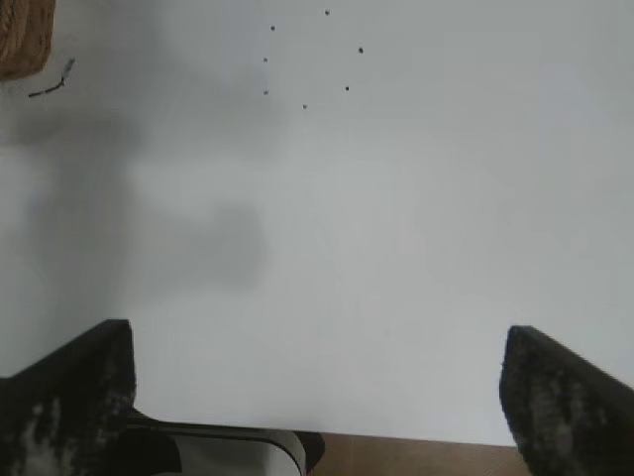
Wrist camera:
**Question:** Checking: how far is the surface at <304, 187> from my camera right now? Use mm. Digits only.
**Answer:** 401

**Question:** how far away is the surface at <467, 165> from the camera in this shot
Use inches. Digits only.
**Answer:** 15.7

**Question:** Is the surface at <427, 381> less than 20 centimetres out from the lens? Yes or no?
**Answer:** No

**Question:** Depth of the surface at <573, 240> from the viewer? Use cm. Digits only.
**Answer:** 38.7

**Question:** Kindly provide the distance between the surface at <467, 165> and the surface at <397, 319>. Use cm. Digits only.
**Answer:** 13.2

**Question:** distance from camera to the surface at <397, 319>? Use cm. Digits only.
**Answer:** 38.0

